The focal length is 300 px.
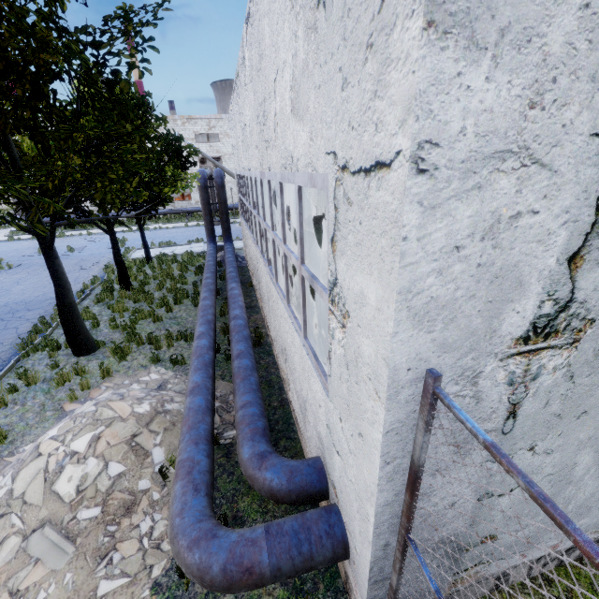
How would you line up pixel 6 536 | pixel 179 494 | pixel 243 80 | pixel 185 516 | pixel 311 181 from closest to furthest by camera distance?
pixel 311 181, pixel 185 516, pixel 179 494, pixel 6 536, pixel 243 80

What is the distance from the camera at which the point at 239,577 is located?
3.31m

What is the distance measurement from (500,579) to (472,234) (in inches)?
189

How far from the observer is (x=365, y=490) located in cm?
273

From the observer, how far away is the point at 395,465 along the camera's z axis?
2.39 meters

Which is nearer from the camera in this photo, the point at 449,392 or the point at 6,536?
the point at 449,392

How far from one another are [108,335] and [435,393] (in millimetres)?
11816

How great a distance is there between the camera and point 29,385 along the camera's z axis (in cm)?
828

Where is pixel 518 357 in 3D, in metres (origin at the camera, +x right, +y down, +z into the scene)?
(1.64, 0.43, 2.24)

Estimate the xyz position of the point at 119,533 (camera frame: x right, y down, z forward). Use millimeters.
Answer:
(-2806, 3637, 4664)

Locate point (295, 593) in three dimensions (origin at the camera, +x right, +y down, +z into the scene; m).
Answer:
(-0.06, 3.97, 4.04)

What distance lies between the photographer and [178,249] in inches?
878

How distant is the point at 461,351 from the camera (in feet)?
6.79

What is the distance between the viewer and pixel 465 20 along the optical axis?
129 centimetres

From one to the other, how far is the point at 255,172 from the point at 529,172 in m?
7.20

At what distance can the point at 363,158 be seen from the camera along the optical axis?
1917 millimetres

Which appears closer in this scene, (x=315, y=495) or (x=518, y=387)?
(x=518, y=387)

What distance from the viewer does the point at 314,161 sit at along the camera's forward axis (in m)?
2.91

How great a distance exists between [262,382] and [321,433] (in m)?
4.08

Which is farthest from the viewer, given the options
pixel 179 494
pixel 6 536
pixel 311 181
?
pixel 6 536

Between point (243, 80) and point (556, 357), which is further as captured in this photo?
point (243, 80)

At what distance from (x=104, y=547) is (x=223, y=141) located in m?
41.0

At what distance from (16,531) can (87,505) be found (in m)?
1.02
